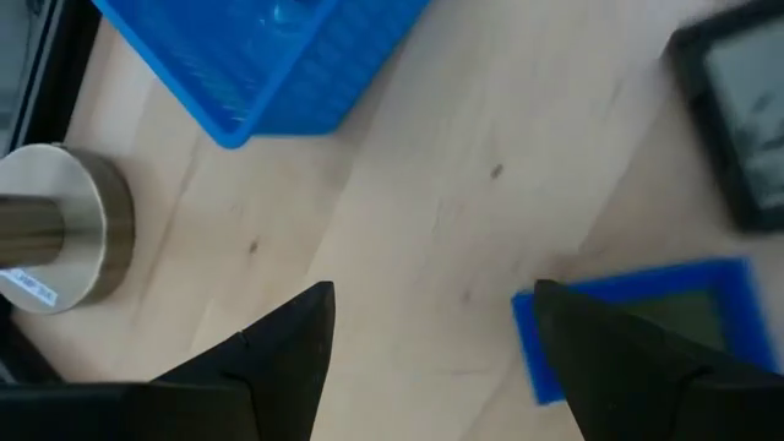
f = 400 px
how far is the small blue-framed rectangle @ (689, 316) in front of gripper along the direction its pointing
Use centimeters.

1.0cm.

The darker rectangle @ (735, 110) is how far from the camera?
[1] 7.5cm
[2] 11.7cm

[2]

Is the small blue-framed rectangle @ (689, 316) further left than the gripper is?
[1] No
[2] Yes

[1]

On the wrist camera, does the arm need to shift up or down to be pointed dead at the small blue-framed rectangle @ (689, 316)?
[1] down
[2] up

[1]

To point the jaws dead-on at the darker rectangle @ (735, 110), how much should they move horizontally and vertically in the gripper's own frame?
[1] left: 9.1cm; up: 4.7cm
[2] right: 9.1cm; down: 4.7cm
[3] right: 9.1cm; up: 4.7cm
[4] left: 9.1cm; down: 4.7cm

[3]

